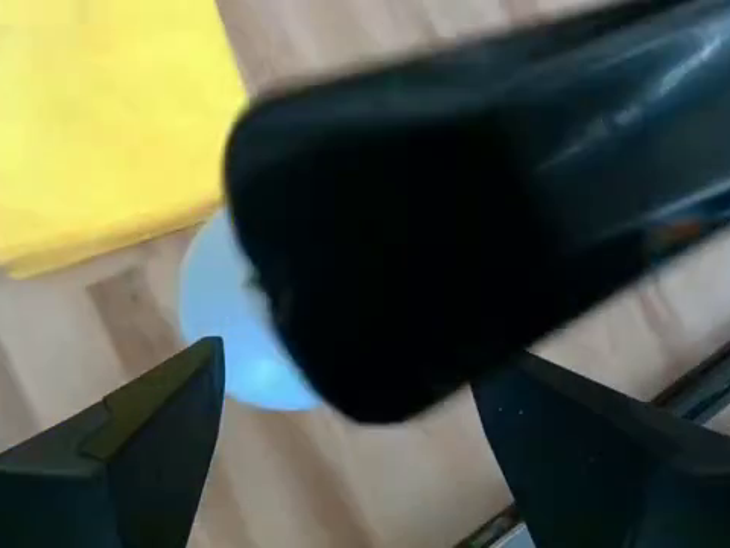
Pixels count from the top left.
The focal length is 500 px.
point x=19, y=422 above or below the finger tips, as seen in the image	Below.
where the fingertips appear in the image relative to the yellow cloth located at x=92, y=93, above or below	Below.
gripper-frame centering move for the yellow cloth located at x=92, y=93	Left 12.2 centimeters, up 5.4 centimeters.
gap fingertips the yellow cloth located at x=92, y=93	21.9 centimeters.
